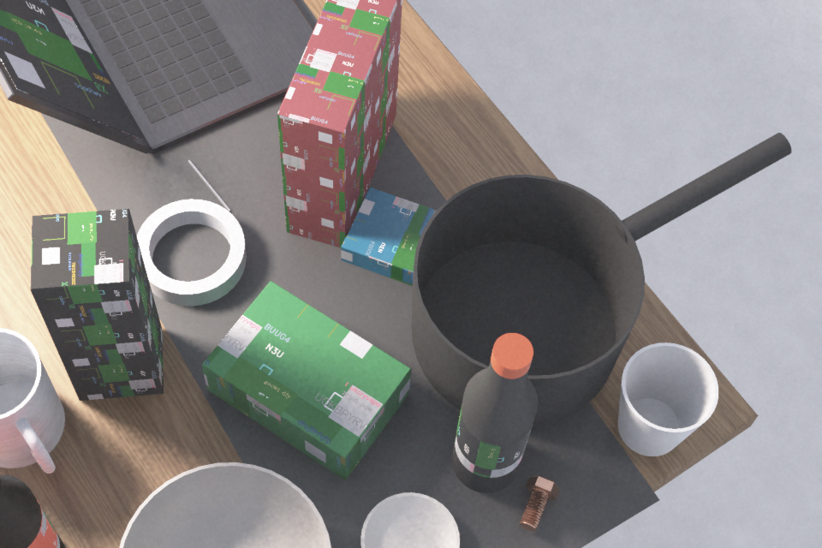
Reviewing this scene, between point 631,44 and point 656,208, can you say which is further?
point 631,44

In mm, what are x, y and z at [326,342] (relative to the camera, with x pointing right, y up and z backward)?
(-74, -60, -1203)

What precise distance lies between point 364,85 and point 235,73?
0.880 ft

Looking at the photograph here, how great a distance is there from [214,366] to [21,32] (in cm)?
37.2

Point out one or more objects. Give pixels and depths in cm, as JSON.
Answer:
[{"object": "cup", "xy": [664, 397], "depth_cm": 124.0}]

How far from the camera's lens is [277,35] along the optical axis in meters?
1.415

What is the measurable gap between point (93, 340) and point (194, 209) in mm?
217

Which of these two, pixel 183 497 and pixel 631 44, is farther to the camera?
pixel 631 44

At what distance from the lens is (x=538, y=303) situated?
1288 mm

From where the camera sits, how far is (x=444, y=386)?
122.0 cm

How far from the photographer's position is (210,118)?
1363mm

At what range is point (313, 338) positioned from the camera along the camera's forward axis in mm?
1204

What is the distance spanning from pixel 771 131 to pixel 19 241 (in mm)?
1561

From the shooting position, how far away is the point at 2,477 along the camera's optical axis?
1019 millimetres

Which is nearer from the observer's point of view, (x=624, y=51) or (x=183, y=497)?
(x=183, y=497)

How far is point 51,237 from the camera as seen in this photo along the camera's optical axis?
1.059 m

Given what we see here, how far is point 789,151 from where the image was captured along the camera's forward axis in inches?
48.06

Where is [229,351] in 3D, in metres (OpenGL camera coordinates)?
(-0.159, -0.068, -1.195)
